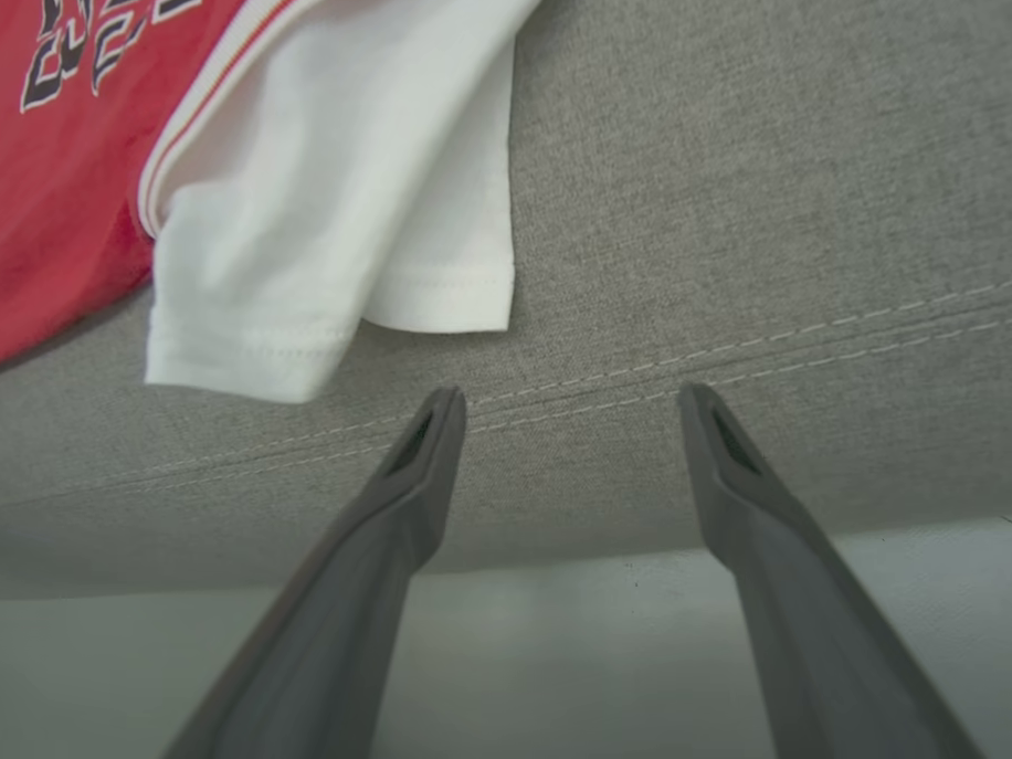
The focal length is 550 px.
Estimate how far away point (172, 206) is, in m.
0.126
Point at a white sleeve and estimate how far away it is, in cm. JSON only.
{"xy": [337, 215], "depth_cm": 12.4}
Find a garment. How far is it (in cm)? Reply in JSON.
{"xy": [62, 171], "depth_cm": 18.6}
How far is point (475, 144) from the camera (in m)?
0.137
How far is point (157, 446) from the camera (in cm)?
18.9
